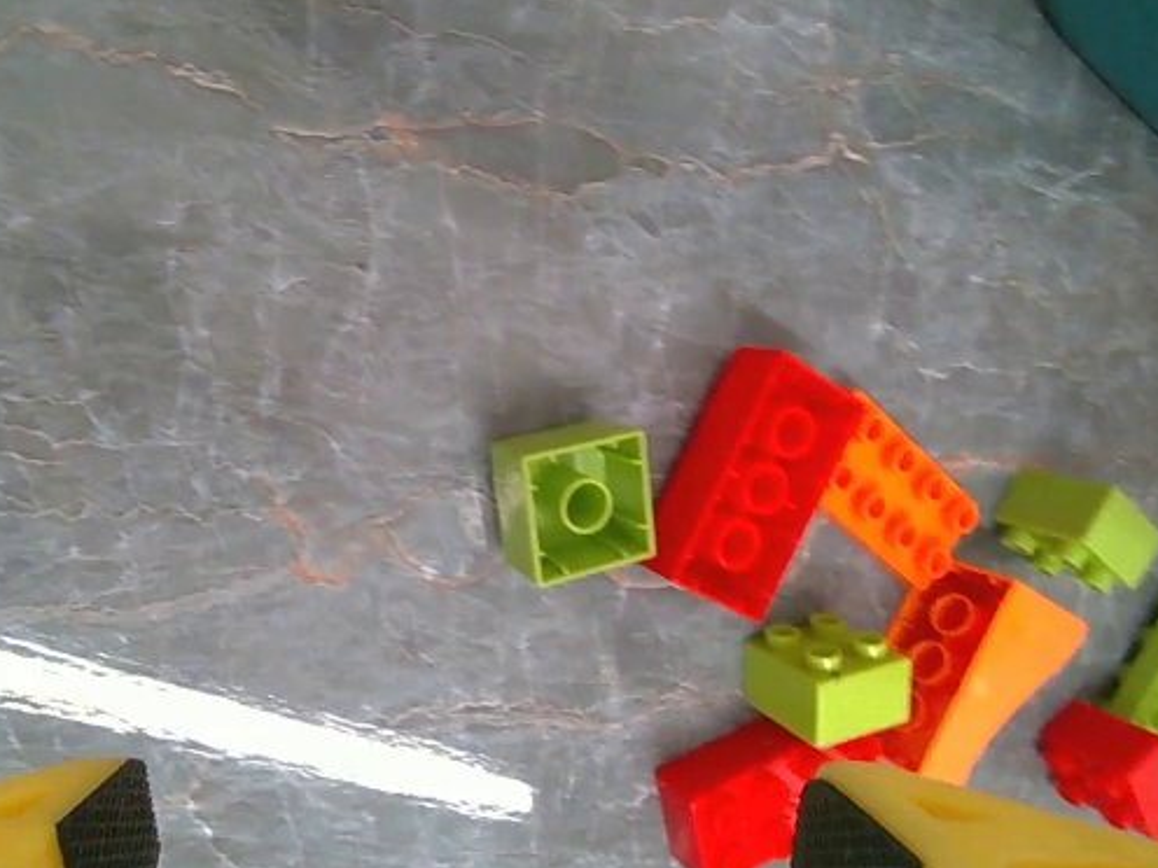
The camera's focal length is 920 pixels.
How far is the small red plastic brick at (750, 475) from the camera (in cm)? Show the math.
Actual size ≈ 6.4 cm
Endpoints: (693, 592), (806, 364)
Apparent size = √((806 − 693)² + (592 − 364)²) = 254 px
Distance from the camera = focal length × actual size ÷ apparent size = 920 × 6.4 ÷ 254 = 23.2 cm
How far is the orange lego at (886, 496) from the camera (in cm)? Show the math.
Actual size ≈ 3.3 cm
Endpoints: (852, 533), (928, 453)
Apparent size = √((928 − 852)² + (533 − 453)²) = 110 px
Distance from the camera = focal length × actual size ÷ apparent size = 920 × 3.3 ÷ 110 = 27.6 cm
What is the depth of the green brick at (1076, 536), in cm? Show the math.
Actual size ≈ 2.7 cm
Endpoints: (1066, 569), (1094, 482)
Apparent size = √((1094 − 1066)² + (569 − 482)²) = 91 px
Distance from the camera = focal length × actual size ÷ apparent size = 920 × 2.7 ÷ 91 = 27.3 cm
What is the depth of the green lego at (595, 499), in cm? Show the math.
Actual size ≈ 3.6 cm
Endpoints: (500, 514), (651, 491)
Apparent size = √((651 − 500)² + (514 − 491)²) = 153 px
Distance from the camera = focal length × actual size ÷ apparent size = 920 × 3.6 ÷ 153 = 21.6 cm
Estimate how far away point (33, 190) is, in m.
0.181
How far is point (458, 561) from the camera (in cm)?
22.9
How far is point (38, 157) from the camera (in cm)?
18.0
